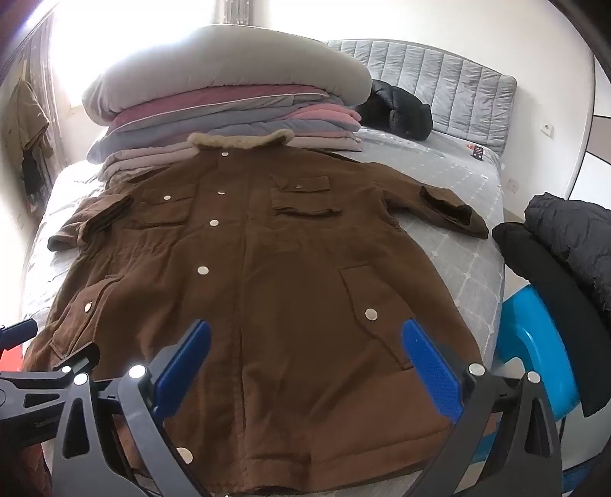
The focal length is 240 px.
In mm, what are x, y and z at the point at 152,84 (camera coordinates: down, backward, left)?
(-498, -432, 443)

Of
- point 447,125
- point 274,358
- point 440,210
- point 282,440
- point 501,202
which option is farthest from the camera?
point 447,125

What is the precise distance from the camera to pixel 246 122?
639mm

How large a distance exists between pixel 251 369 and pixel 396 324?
0.163 metres

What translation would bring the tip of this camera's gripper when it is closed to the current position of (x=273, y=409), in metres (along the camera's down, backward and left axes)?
(0.099, -0.047, 0.029)

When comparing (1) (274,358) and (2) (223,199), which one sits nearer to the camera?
(1) (274,358)

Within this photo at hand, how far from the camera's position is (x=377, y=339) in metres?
0.233

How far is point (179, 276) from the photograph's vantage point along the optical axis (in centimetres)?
28.8

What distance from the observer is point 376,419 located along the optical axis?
16.5cm

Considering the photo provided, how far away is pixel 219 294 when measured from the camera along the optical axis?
0.276 metres

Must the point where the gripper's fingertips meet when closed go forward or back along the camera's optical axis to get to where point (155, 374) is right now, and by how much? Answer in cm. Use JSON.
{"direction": "back", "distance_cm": 6.3}

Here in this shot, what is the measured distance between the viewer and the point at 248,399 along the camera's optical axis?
7.19 inches

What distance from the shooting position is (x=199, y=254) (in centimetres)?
32.7

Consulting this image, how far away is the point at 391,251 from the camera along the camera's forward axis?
0.326 m

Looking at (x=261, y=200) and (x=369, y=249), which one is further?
(x=261, y=200)

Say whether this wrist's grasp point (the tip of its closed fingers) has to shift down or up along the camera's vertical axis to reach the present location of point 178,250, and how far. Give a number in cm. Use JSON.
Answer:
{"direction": "up", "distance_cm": 4.6}

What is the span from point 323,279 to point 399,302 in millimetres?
100

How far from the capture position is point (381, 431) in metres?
0.155

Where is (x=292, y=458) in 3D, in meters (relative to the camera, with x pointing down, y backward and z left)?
(0.162, -0.138, 0.011)

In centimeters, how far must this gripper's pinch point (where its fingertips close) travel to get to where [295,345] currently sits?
11.3

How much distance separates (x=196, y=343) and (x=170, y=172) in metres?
0.537

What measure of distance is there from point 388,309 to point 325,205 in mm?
246

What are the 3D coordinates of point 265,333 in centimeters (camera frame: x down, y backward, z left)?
(8.1, -23.7, 4.3)

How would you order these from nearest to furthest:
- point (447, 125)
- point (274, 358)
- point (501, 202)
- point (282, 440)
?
1. point (282, 440)
2. point (274, 358)
3. point (501, 202)
4. point (447, 125)

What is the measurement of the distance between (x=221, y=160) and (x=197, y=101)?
0.265 meters

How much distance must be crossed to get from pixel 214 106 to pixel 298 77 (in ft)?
0.906

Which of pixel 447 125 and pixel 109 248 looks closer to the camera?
pixel 109 248
